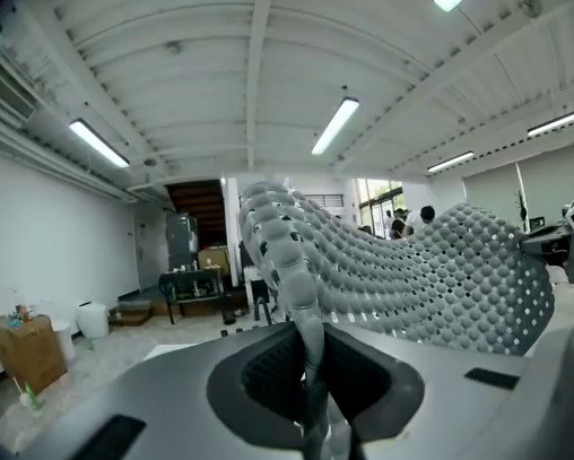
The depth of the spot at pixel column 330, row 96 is 1.7 meters.
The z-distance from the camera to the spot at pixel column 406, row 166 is 3.4 meters.
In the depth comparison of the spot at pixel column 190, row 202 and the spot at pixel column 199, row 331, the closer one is the spot at pixel column 199, row 331.
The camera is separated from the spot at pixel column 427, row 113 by 1.7 meters.
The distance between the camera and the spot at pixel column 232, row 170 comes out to 3.1 meters.
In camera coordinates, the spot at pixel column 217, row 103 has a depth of 1.7 meters.
